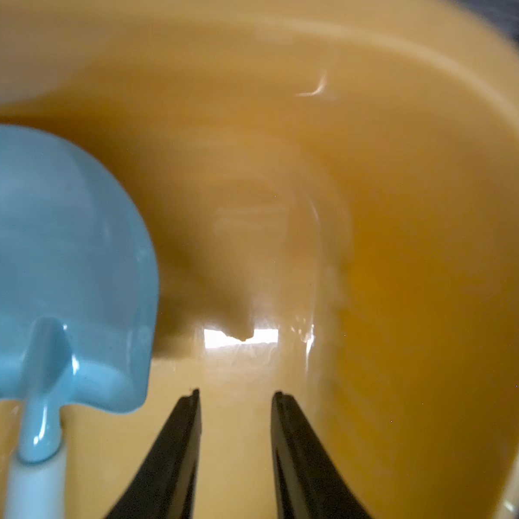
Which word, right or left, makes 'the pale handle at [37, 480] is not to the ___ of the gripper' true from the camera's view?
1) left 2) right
2) right
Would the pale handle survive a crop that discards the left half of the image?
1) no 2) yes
1) no
